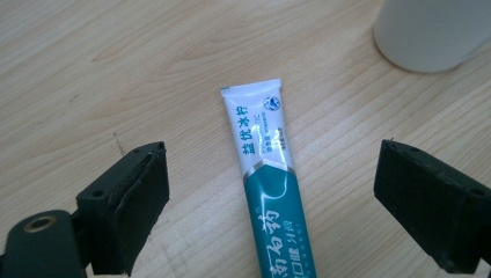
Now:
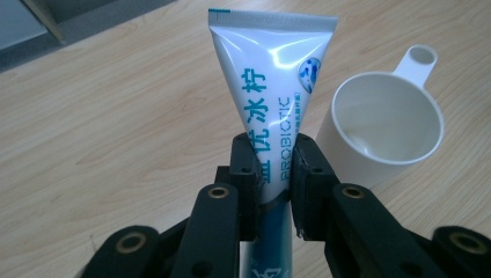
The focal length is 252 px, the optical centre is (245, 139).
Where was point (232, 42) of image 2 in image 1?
moved
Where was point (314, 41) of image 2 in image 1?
moved
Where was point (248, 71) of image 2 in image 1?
moved
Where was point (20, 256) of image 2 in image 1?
[47, 154]
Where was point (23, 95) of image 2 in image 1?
out of view
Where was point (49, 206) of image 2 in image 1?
[68, 106]
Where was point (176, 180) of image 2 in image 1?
[205, 70]
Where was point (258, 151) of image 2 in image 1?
moved
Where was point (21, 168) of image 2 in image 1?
[36, 69]
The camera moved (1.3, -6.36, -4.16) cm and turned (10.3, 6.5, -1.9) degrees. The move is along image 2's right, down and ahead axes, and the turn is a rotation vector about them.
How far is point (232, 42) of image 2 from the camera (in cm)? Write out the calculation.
Match in image 1: it moved, so can't triangulate
Depth by eye ≈ 8.5 cm
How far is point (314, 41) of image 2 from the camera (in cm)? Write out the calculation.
Match in image 1: it moved, so can't triangulate
Depth by eye ≈ 8.5 cm
